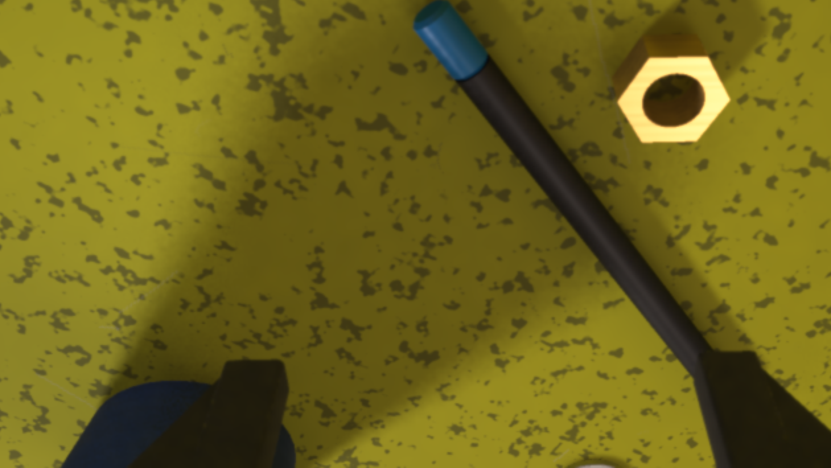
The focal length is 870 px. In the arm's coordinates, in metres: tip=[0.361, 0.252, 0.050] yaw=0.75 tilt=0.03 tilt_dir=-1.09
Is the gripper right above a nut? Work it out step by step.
Nut: at (677, 111)
Spot straight below the gripper: (489, 122)
Offset right in the image ~ 0.039 m
Offset up in the image ~ 0.005 m
Image right, in the arm's axes = (cos(yaw), sin(yaw)) = (cos(0.75), sin(0.75)) = (0.732, 0.682)
Image up, in the arm's axes = (-sin(yaw), cos(yaw)) = (-0.682, 0.732)
Move = offset right * image right + offset up * image up = 0.039 * (0.732, 0.682) + 0.005 * (-0.682, 0.732) = (0.025, 0.030) m
Goal = tip + move = (0.361, 0.252) + (0.025, 0.030) = (0.386, 0.282) m
Length of the move = sqrt(0.025**2 + 0.030**2) = 0.039 m
Lined up (within 0.02 m)? 0.039 >= 0.02, so no
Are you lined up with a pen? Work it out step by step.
Pen: at (556, 176)
Spot straight below the gripper: (489, 122)
Offset right in the image ~ 0.014 m
Offset up in the image ~ -0.008 m
Image right, in the arm's axes = (cos(yaw), sin(yaw)) = (cos(0.75), sin(0.75)) = (0.732, 0.682)
Image up, in the arm's axes = (-sin(yaw), cos(yaw)) = (-0.682, 0.732)
Move = offset right * image right + offset up * image up = 0.014 * (0.732, 0.682) + (-0.008) * (-0.682, 0.732) = (0.016, 0.004) m
Goal = tip + move = (0.361, 0.252) + (0.016, 0.004) = (0.377, 0.256) m
Length of the move = sqrt(0.016**2 + 0.004**2) = 0.016 m
Lined up (within 0.02 m)? 0.016 < 0.02, so yes
